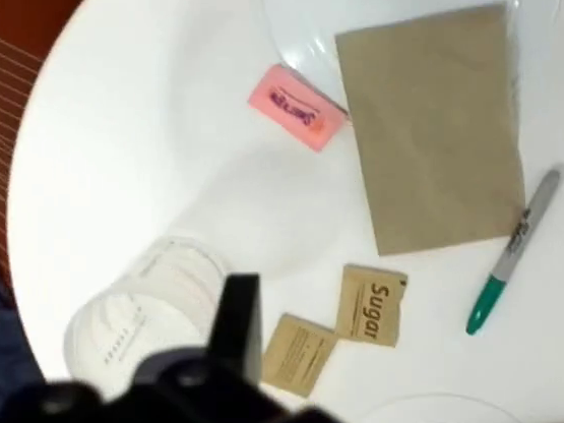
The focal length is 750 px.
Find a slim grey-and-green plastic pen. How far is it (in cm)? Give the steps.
Position in the image: (516, 248)
Opposite edges: (469, 334), (557, 169)
Apparent span = sqrt((557 - 469)^2 + (334 - 169)^2) = 187 px
Actual span: about 13.6 cm
Distance from the camera = focal length * actual span / apparent span = 750 * 13.6 / 187 = 54.5 cm
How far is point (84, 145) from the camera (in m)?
0.525
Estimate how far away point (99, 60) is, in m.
0.502
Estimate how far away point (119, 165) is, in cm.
52.8
